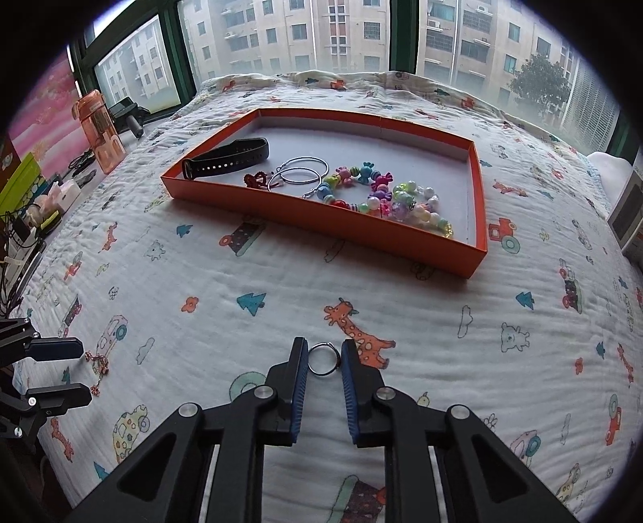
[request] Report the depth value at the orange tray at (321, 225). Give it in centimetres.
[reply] 17.1 centimetres.
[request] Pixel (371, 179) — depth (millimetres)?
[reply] 214 millimetres.
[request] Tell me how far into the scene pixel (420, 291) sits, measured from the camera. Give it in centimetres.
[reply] 14.8 centimetres.
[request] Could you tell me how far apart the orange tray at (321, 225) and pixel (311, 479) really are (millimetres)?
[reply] 157 millimetres.
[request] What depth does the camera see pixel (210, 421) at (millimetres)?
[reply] 67 millimetres.
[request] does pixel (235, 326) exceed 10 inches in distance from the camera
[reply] No.
